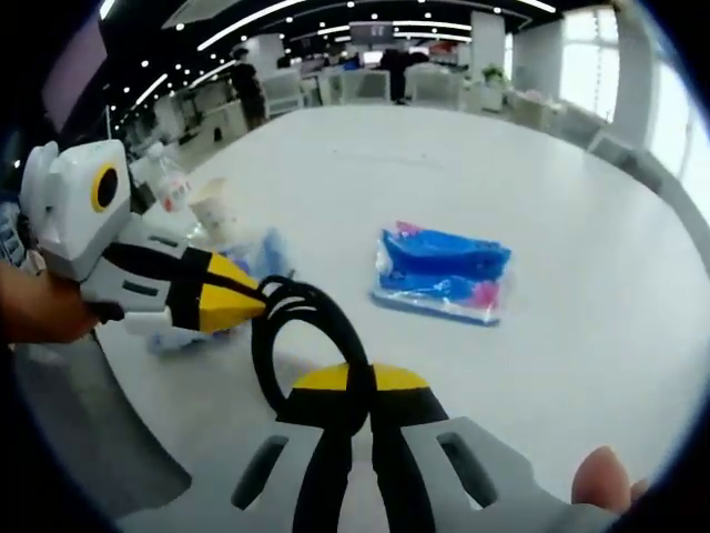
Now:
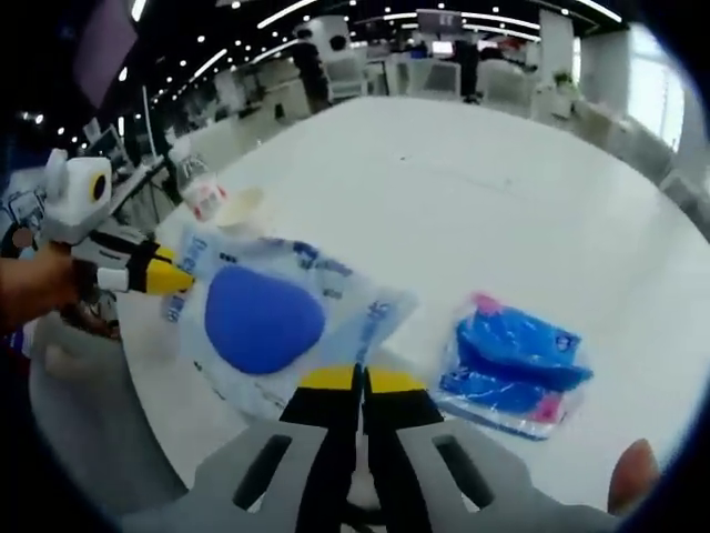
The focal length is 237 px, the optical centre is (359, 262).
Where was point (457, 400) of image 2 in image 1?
[403, 296]
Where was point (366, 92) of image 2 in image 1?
[302, 105]
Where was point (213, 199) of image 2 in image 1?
[182, 191]
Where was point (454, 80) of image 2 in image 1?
[384, 87]
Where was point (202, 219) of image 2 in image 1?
[173, 210]
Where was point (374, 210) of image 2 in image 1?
[314, 188]
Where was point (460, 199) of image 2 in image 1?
[384, 171]
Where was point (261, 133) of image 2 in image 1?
[201, 158]
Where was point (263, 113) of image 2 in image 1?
[202, 138]
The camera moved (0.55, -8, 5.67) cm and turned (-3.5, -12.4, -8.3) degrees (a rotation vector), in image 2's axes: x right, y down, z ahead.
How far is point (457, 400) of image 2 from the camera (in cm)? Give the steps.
Match in image 1: (403, 296)
Lens distortion: too large to triangulate
Depth ≈ 15.1 cm
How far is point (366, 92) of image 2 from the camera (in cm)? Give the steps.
Match in image 1: (302, 105)
Lens distortion: too large to triangulate
Depth ≈ 216.8 cm
